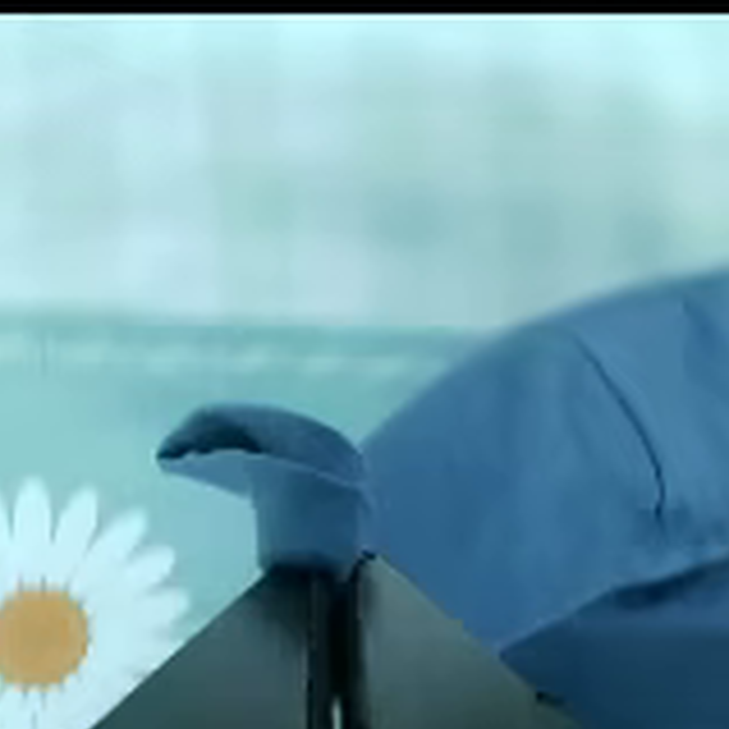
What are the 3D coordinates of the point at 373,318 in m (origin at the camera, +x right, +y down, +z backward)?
(0.004, -0.021, -0.511)

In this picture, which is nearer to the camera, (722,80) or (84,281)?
(84,281)

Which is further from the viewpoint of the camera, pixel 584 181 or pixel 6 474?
pixel 584 181

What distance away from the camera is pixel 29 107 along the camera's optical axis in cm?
46.0

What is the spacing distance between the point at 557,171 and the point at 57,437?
30.5 centimetres

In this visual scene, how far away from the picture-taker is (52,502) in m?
0.416

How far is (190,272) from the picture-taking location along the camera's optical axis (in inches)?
18.57

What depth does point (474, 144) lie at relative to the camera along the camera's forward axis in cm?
56.7

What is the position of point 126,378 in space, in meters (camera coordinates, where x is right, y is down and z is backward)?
(-0.096, 0.006, -0.445)

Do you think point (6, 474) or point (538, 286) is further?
point (538, 286)

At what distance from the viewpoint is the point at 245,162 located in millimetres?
500

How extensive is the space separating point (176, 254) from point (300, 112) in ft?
0.333

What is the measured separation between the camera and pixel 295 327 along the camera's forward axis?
0.490m

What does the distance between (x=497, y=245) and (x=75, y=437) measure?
238mm

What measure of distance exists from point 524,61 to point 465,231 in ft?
0.373

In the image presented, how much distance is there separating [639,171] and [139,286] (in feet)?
0.991

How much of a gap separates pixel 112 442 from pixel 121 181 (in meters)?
0.114

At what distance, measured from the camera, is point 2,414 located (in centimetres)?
41.7

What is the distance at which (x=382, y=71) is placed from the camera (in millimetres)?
553

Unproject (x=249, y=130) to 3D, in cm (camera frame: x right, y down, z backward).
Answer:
(-5.2, -10.6, -50.6)

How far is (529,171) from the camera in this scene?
0.580m
